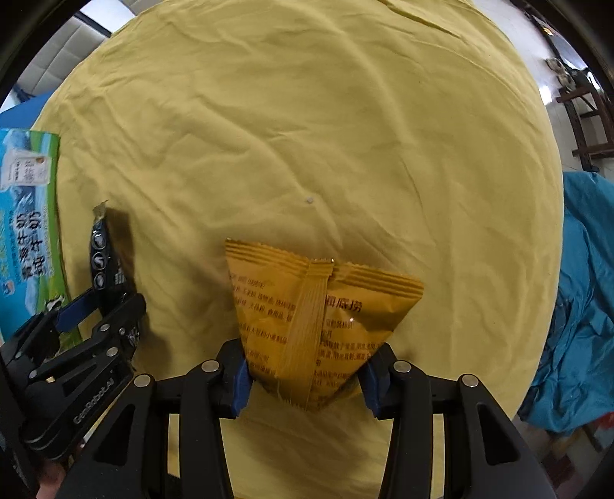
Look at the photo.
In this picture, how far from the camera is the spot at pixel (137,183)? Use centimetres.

11.6

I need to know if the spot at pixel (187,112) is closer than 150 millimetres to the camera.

Yes

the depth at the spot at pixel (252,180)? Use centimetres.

10.5

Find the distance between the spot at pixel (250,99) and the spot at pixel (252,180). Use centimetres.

4.4

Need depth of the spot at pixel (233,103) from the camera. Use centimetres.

9.8

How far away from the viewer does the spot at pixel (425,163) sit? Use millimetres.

90

